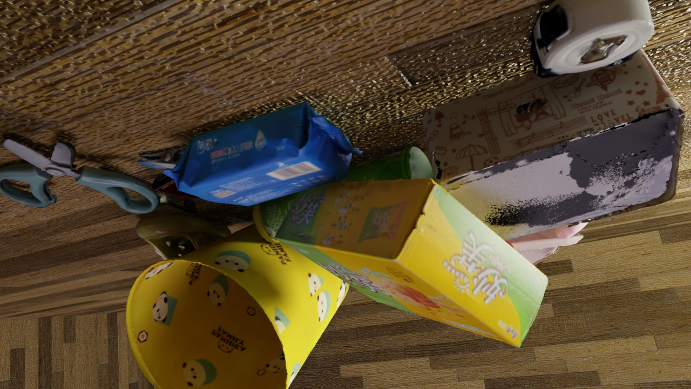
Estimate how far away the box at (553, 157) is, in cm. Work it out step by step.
Edges: (435, 177), (684, 119)
Physical size parallel to the image plane ≈ 24.3 cm
Size in pixels = √((684 − 435)² + (177 − 119)²) = 256 px
Focal length ≈ 500 px
Distance from the camera = focal length × physical size ÷ size in pixels = 500 × 24.3 ÷ 256 = 47.5 cm
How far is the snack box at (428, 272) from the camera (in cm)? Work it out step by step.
Edges: (299, 193), (541, 301)
Physical size parallel to the image plane ≈ 24.7 cm
Size in pixels = √((541 − 299)² + (301 − 193)²) = 265 px
Distance from the camera = focal length × physical size ÷ size in pixels = 500 × 24.7 ÷ 265 = 46.6 cm
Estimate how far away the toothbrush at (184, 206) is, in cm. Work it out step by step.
Edges: (100, 167), (197, 212)
Physical size parallel to the image plane ≈ 12.2 cm
Size in pixels = √((197 − 100)² + (212 − 167)²) = 107 px
Distance from the camera = focal length × physical size ÷ size in pixels = 500 × 12.2 ÷ 107 = 57.0 cm
